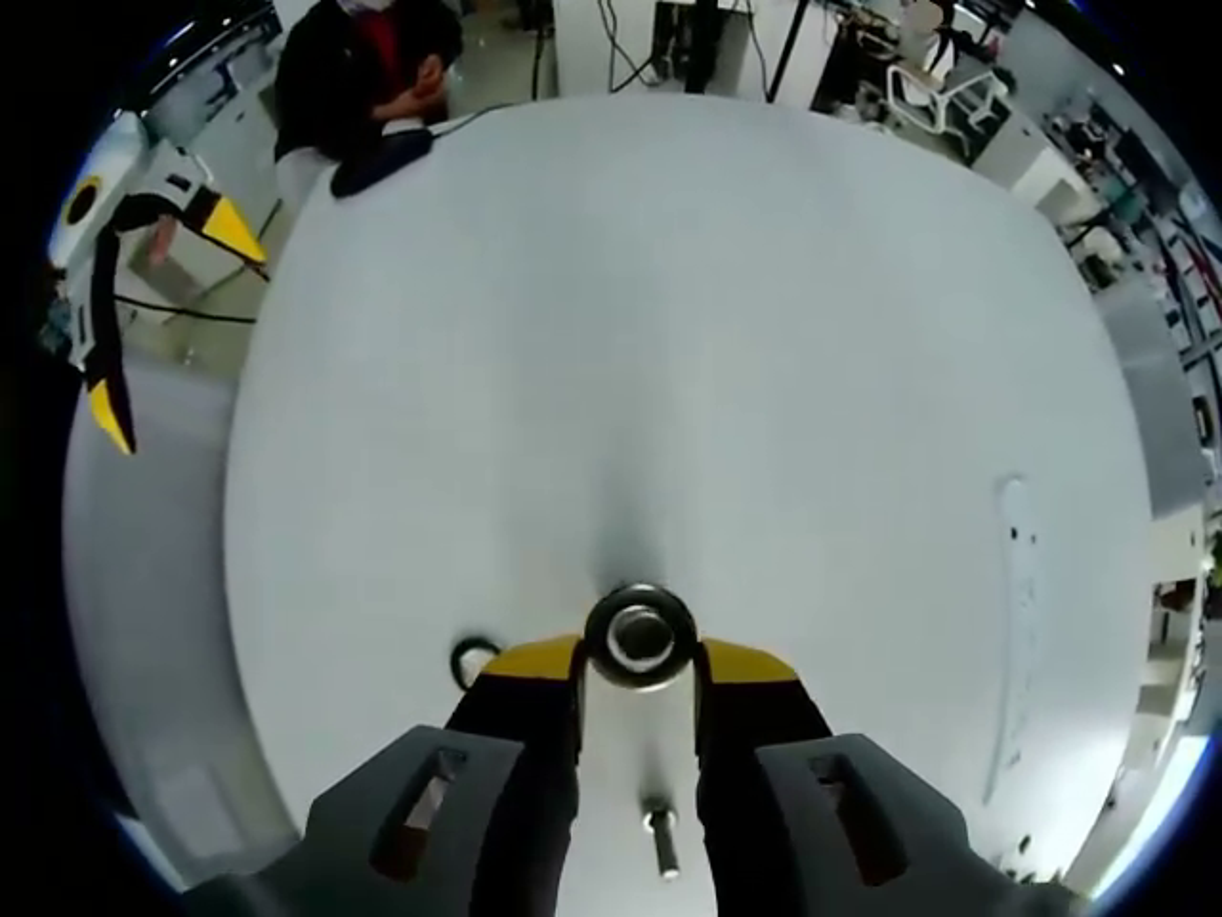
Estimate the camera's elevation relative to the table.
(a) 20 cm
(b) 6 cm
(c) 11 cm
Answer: (a) 20 cm
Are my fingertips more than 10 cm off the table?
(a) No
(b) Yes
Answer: (a) No
